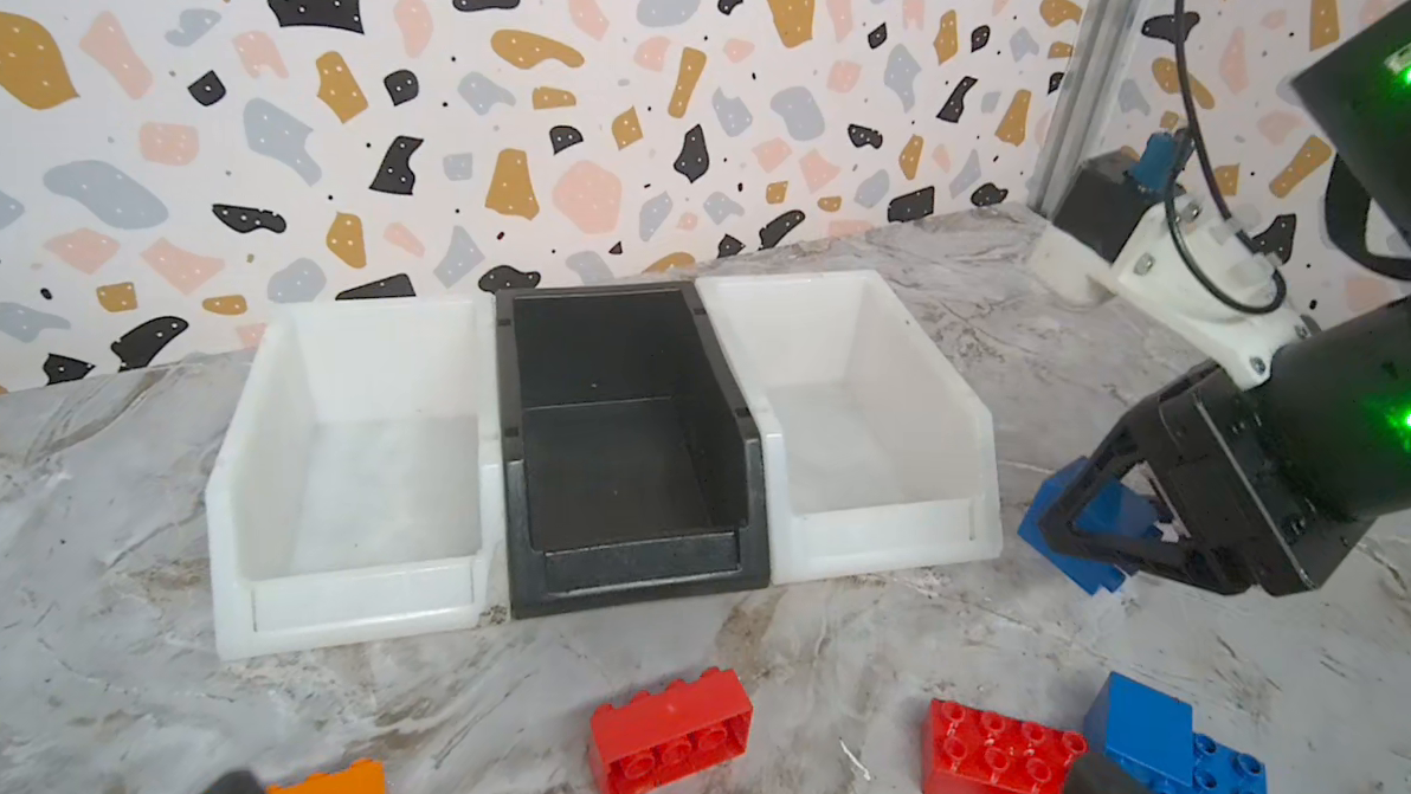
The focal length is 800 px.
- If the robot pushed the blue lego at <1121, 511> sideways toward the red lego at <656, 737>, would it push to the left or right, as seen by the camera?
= left
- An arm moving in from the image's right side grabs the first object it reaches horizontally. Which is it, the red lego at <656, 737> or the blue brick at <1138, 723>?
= the blue brick
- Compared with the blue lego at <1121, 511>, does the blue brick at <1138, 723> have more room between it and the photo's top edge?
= yes
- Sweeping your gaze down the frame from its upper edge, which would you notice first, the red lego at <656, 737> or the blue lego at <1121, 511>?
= the blue lego
